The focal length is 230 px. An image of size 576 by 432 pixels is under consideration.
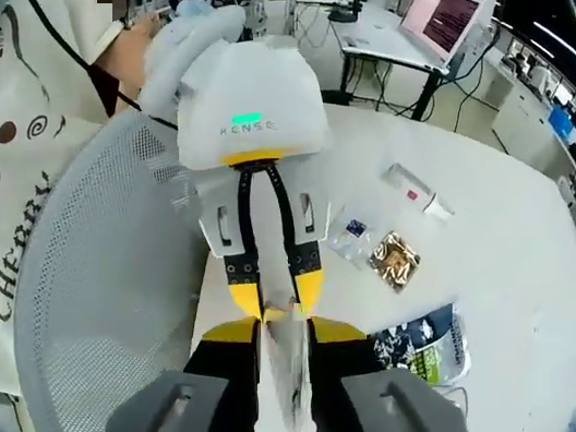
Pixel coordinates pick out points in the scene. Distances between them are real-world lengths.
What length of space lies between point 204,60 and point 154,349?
0.955 feet

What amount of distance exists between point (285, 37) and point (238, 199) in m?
1.528

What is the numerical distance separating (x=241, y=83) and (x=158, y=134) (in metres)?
0.212

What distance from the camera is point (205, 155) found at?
3.10 inches

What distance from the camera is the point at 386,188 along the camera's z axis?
0.336 metres

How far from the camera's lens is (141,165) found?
0.711ft

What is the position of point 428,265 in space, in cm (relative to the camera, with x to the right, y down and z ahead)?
(19.4, 6.8, 27.2)

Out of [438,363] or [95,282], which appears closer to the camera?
[95,282]

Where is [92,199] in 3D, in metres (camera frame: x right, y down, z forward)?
(-0.194, -0.017, 0.168)

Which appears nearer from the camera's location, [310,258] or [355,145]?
[310,258]

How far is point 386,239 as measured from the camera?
28.9 centimetres

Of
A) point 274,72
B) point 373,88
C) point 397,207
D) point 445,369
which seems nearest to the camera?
point 274,72

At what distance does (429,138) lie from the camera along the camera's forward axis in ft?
1.370

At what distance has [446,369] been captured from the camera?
194 millimetres

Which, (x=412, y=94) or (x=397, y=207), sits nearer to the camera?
(x=397, y=207)

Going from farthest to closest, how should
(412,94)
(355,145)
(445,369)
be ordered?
(412,94) → (355,145) → (445,369)

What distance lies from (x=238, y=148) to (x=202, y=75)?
3.3cm

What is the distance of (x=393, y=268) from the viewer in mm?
269

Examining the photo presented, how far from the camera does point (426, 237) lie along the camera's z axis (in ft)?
0.966

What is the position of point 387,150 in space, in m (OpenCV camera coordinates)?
(0.183, -0.121, 0.382)

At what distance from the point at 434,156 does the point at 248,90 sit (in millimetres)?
448

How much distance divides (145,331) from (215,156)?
24.1 cm

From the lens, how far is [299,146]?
3.33 inches
